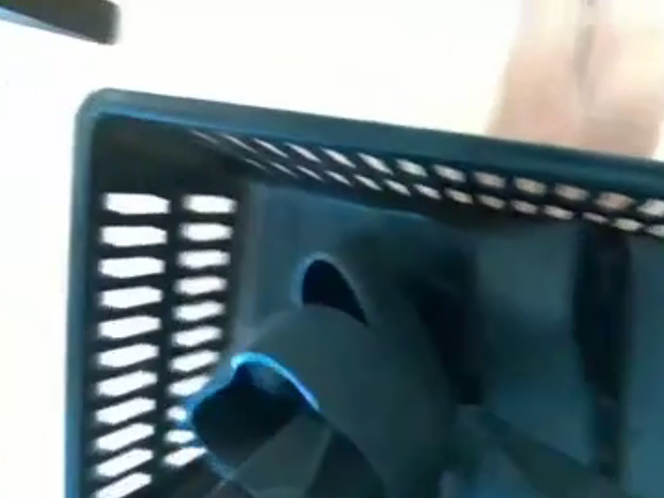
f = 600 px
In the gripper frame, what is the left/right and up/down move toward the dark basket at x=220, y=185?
Left 39 mm, then up 40 mm

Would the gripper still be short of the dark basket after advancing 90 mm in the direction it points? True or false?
False

